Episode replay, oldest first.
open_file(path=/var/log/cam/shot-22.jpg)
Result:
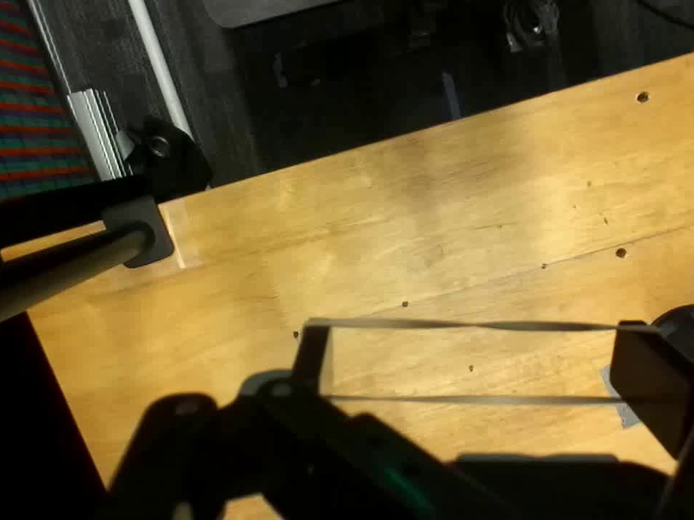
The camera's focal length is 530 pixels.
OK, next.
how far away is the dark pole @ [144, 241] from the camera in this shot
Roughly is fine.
452 mm.

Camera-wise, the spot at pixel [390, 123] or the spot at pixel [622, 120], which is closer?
The spot at pixel [622, 120].

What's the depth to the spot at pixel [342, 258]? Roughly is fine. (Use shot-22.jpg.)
468 mm.

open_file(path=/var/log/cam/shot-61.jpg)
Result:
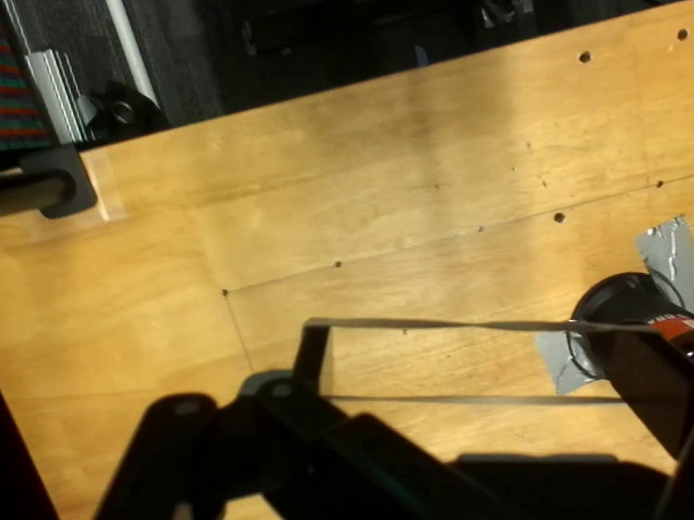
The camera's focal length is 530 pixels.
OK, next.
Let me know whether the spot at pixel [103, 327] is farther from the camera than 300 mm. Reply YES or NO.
YES.

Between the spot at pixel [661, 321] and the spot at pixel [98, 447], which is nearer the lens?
The spot at pixel [661, 321].

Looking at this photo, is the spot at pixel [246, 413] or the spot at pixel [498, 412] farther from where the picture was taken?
The spot at pixel [498, 412].

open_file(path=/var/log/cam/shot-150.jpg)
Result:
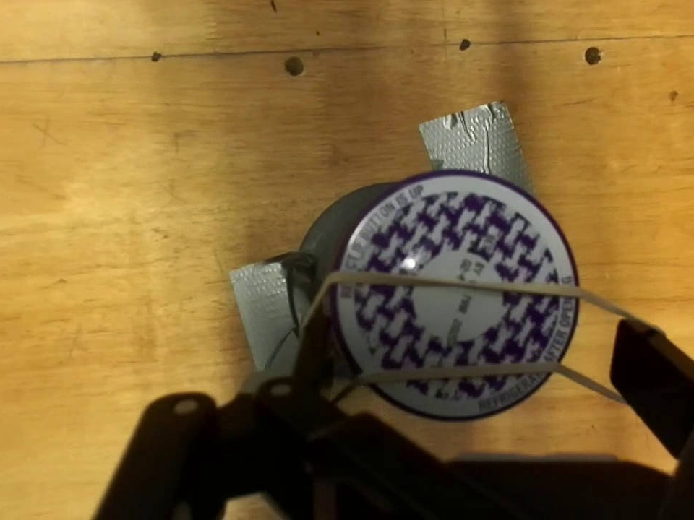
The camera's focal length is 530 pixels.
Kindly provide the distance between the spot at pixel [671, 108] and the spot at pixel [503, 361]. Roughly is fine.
226 mm.

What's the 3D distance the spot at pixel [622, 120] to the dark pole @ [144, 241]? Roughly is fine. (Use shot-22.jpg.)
413 mm.

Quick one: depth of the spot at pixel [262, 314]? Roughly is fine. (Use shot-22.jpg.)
482 mm.

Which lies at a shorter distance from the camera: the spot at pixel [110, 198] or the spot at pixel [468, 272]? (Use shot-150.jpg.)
The spot at pixel [468, 272].

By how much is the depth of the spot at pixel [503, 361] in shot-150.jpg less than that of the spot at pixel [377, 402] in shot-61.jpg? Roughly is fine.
359 mm.

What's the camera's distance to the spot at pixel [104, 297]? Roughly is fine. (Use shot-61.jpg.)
478 mm.

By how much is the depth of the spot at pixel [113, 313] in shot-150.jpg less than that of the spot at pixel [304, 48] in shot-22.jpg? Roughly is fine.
913 mm.

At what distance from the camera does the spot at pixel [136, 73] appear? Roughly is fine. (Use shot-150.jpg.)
275 mm.

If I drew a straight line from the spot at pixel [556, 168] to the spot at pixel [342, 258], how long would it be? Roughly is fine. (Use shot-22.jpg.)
200 mm.

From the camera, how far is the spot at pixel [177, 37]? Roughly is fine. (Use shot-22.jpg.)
1187 mm.

